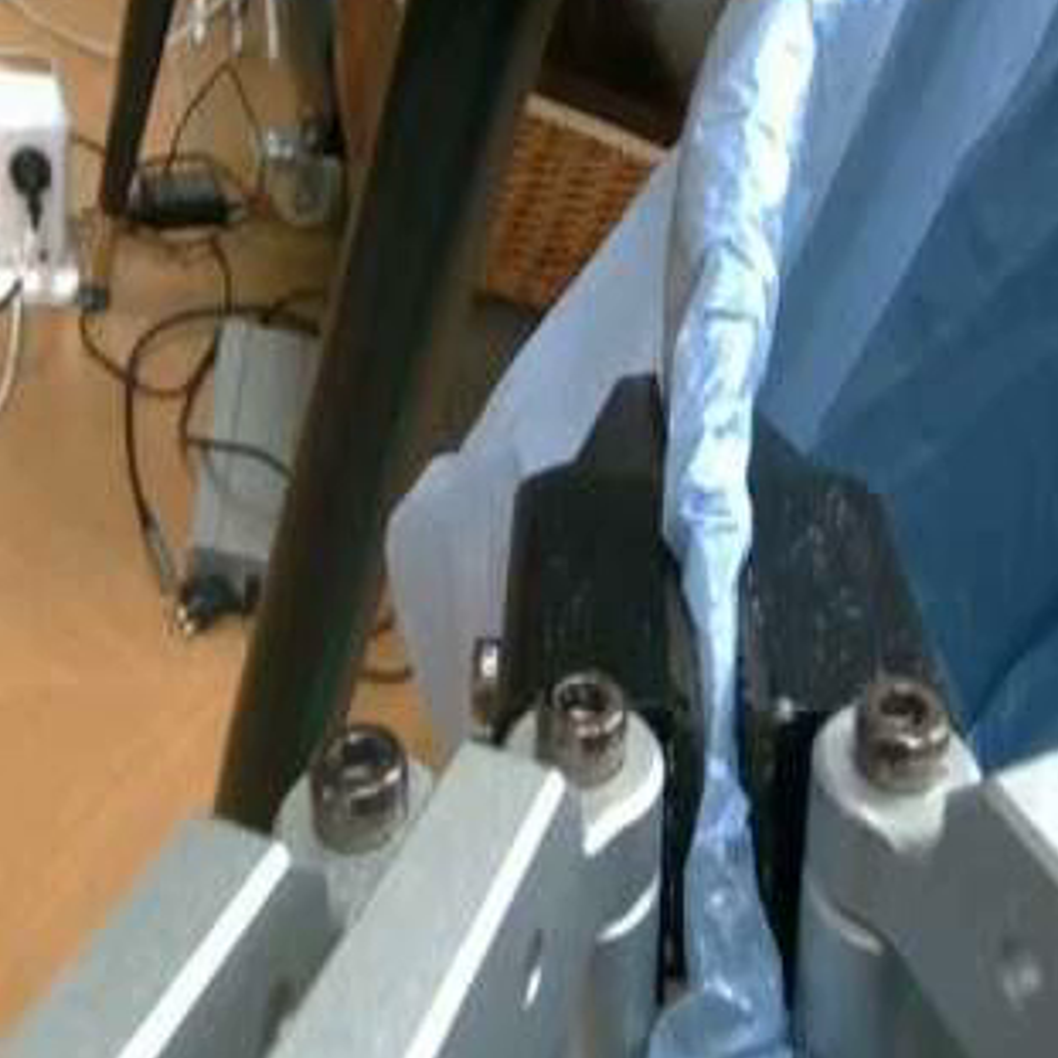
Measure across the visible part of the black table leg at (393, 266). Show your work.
Actual size ≈ 4.4 cm
Opposite edges: (346, 253), (470, 287)
Size in pixels = √((470 - 346)² + (287 - 253)²) = 129 px
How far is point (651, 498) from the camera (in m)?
0.105
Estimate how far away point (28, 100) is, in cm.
103.9
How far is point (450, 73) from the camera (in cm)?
34.8
